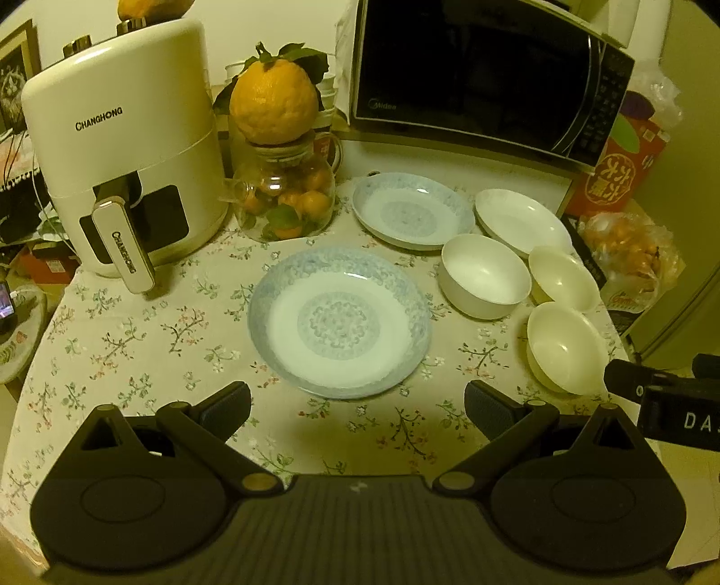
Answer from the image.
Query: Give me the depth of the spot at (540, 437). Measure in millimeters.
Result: 73 millimeters
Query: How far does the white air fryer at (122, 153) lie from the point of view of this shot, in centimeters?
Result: 24.8 centimeters
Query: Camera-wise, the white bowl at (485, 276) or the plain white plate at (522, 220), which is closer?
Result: The white bowl
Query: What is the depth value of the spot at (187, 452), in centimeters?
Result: 6.8 centimeters
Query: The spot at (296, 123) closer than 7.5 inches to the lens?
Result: No
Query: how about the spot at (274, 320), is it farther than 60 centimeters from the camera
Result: No
